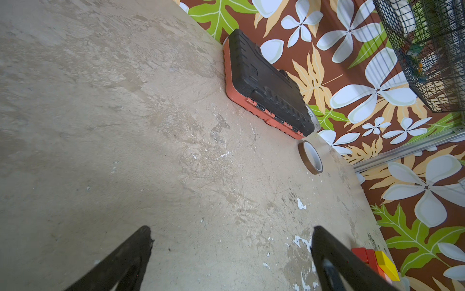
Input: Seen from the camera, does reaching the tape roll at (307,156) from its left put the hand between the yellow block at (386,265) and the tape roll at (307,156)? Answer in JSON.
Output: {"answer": "no"}
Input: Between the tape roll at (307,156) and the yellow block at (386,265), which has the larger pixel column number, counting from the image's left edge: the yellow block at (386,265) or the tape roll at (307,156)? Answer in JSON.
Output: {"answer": "the yellow block"}
